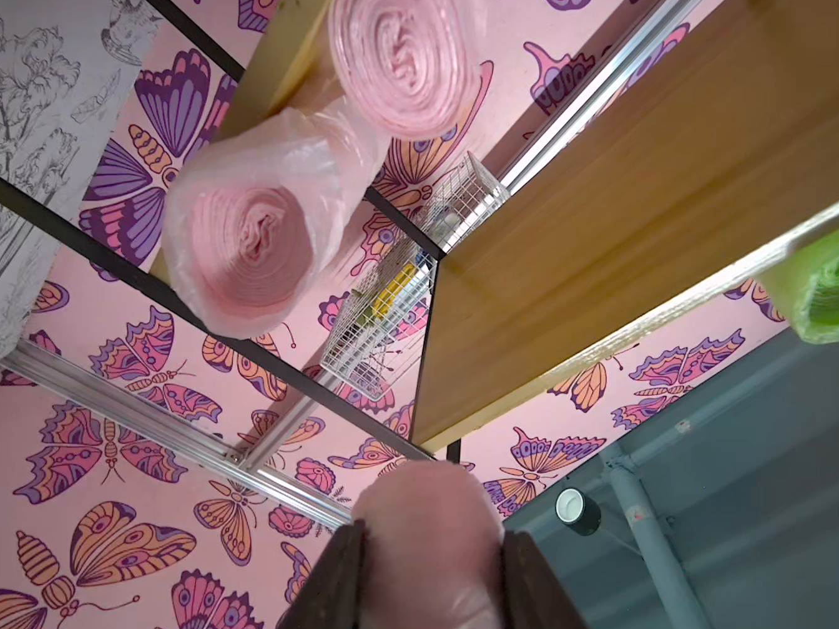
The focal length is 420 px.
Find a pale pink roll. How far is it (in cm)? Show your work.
Position in the image: (400, 34)
Edge pixels: (329, 39), (468, 47)
Apparent size = √((468 − 329)² + (47 − 39)²) = 139 px
Real size ≈ 4.3 cm
Distance = focal length × real size / apparent size = 420 × 4.3 / 139 = 13.0 cm
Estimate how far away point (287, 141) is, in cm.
10.9
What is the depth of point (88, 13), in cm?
33.5
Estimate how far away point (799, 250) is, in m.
0.155
